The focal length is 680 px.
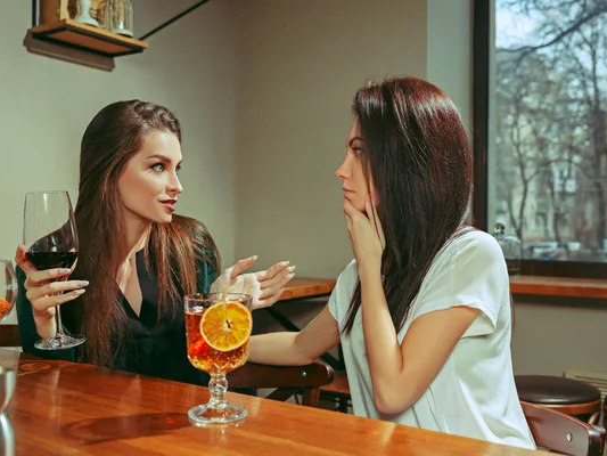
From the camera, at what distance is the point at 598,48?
3.04 metres

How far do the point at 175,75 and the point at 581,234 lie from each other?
2.06 meters

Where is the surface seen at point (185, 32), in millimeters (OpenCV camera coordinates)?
(-591, -974, 3398)

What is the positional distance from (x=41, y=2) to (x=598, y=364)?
2649 mm

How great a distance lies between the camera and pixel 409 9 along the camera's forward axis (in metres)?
3.11

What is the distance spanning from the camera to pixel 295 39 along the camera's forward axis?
3.53 metres

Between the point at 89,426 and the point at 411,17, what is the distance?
2.68m

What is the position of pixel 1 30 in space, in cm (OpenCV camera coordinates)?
(-113, -74, 254)

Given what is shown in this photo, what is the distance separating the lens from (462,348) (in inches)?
46.7

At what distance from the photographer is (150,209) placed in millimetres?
1726

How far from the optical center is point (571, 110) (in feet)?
10.2

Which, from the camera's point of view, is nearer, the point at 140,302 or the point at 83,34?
the point at 140,302

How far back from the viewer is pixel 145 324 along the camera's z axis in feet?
5.46

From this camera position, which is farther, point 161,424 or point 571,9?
point 571,9

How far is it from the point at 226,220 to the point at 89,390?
2718 millimetres

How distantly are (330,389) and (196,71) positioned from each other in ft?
5.83

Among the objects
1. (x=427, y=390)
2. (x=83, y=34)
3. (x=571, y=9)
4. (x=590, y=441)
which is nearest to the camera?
(x=590, y=441)

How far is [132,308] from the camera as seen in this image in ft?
5.54

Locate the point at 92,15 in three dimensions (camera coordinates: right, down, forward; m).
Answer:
(-0.82, -0.83, 2.66)

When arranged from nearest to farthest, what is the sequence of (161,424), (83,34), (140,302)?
(161,424), (140,302), (83,34)

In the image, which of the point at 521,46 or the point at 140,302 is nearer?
the point at 140,302

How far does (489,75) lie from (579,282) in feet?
3.58

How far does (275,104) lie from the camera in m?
3.62
